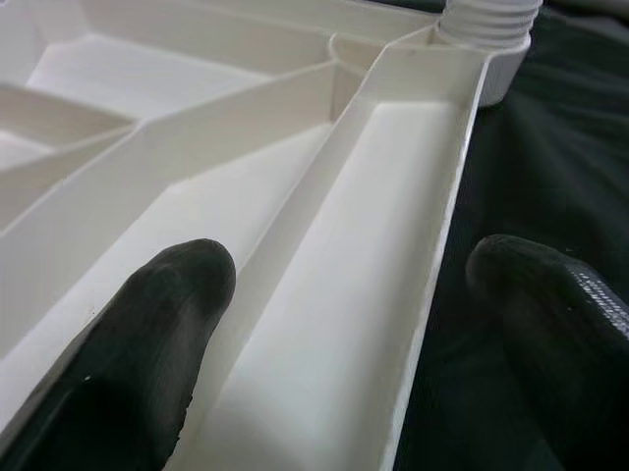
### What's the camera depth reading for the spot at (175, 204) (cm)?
17.3 centimetres.

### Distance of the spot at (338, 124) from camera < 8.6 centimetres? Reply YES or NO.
NO.

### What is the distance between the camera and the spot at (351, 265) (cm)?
16.1 centimetres.

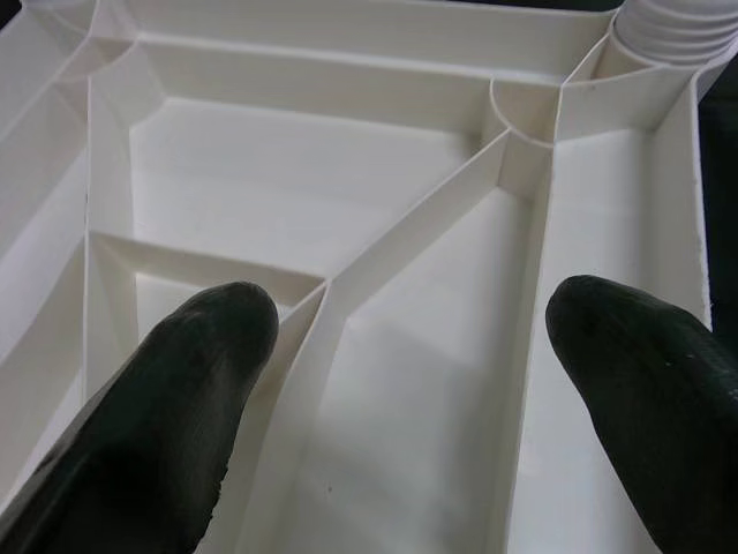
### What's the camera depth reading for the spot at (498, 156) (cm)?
20.8 centimetres.

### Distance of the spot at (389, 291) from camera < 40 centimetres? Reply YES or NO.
YES.

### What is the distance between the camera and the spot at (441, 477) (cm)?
16.0 centimetres.

